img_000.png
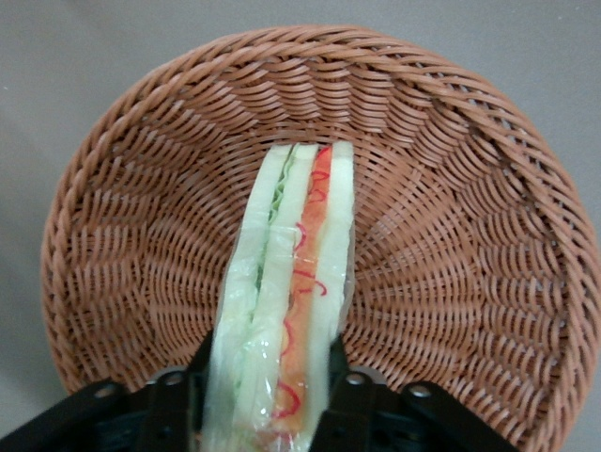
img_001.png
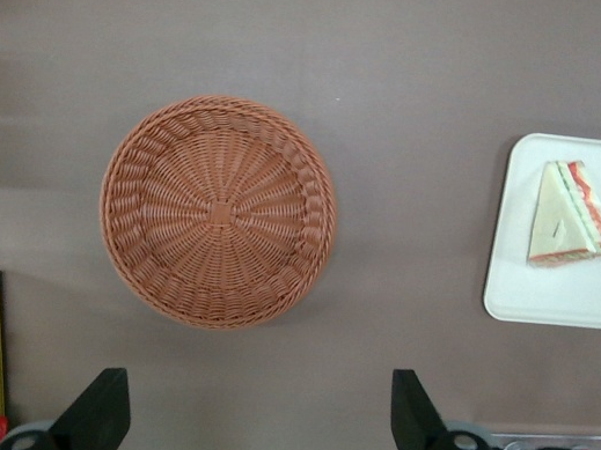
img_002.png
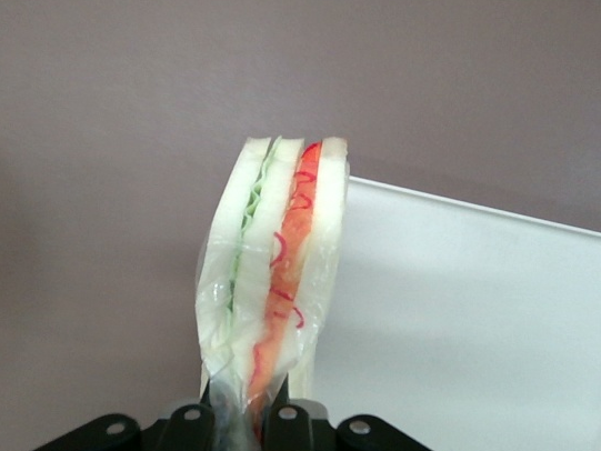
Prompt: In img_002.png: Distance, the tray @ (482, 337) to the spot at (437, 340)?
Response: Approx. 1.6 inches

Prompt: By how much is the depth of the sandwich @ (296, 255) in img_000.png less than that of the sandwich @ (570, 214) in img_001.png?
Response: 16.2 inches

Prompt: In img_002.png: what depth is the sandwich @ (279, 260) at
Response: Approx. 5.8 inches

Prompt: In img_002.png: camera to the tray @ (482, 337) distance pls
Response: Approx. 15.5 inches

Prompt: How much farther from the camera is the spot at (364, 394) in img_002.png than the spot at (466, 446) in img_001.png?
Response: 11.4 inches

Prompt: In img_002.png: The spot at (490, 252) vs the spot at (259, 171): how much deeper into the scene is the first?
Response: Approx. 8.4 inches

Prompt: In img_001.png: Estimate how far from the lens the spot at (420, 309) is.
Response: Approx. 25.5 inches

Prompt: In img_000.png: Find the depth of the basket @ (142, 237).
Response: Approx. 9.2 inches

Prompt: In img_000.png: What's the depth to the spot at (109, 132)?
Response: Approx. 7.1 inches

